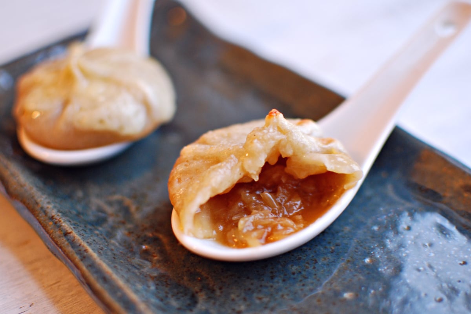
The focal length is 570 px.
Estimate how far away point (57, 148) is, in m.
0.205
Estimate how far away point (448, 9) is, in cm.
20.7
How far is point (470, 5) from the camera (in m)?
0.203
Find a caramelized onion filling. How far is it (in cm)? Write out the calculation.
Pixel: (271, 207)
Opposite edges: (212, 223), (344, 181)
Span in pixels = √((344 - 212)² + (223 - 181)²) = 139 px
True span ≈ 4.0 cm
Distance from the camera = focal length · true span / span in pixels = 570 · 4.0 / 139 = 16.4 cm
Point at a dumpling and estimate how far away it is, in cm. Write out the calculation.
Pixel: (258, 179)
Opposite edges: (171, 201), (351, 160)
Span in pixels = √((351 - 171)² + (201 - 160)²) = 185 px
True span ≈ 5.3 cm
Distance from the camera = focal length · true span / span in pixels = 570 · 5.3 / 185 = 16.3 cm
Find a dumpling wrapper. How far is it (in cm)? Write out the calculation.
Pixel: (249, 161)
Opposite edges: (168, 187), (336, 140)
Span in pixels = √((336 - 168)² + (187 - 140)²) = 174 px
True span ≈ 4.9 cm
Distance from the camera = focal length · true span / span in pixels = 570 · 4.9 / 174 = 16.1 cm
